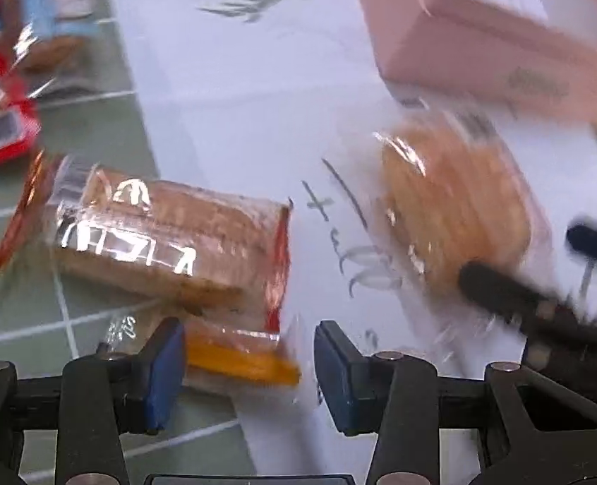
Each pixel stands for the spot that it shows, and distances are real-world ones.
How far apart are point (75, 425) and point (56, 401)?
13 mm

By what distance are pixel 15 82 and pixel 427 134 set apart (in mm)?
171

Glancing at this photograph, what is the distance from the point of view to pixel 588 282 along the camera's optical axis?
26.9 cm

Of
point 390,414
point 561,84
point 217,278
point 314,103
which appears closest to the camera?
point 390,414

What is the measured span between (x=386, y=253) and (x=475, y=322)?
5.3 centimetres

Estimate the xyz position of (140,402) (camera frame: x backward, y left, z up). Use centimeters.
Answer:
(-9.1, 2.9, -3.0)

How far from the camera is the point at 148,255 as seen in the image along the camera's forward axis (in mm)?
163

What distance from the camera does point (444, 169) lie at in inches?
8.40

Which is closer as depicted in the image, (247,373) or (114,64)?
(247,373)

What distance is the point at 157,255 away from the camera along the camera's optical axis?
0.16 metres

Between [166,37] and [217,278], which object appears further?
[166,37]

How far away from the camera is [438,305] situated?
22.7 cm

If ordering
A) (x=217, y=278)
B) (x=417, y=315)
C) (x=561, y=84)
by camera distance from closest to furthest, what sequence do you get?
1. (x=217, y=278)
2. (x=417, y=315)
3. (x=561, y=84)

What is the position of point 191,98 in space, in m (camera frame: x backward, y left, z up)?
(-0.228, 0.048, 0.065)

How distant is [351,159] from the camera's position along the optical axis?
0.799 ft

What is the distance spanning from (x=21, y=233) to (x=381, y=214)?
0.15 m

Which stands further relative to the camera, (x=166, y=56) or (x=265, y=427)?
(x=166, y=56)

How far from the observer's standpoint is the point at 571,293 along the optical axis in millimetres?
261

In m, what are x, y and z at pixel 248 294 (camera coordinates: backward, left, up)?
(-0.170, 0.016, -0.017)

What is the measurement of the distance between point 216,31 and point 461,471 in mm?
234

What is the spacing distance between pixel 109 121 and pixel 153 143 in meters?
0.02

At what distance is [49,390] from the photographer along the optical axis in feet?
0.28

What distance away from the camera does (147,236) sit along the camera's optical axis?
0.543 feet
